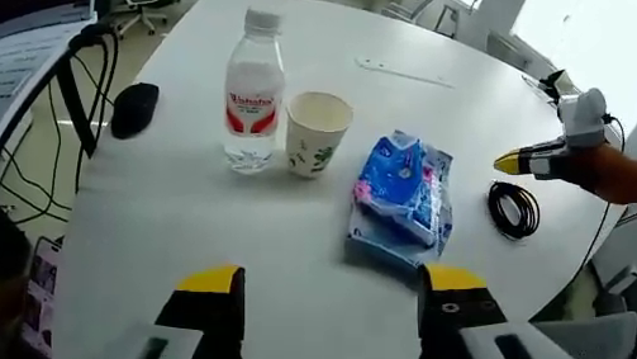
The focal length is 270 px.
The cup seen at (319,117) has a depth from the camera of 30.2 centimeters.
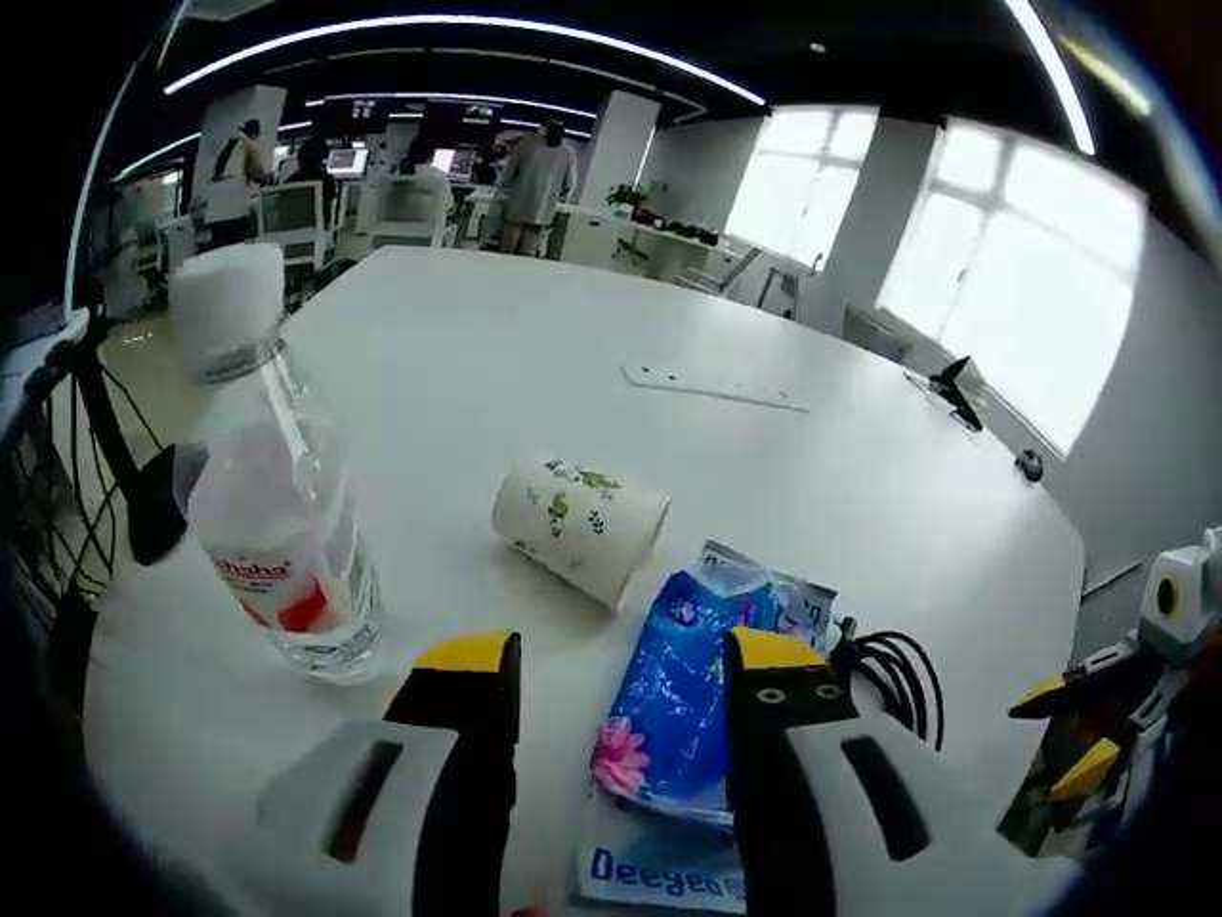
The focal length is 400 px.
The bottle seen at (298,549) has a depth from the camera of 7.8 centimeters.
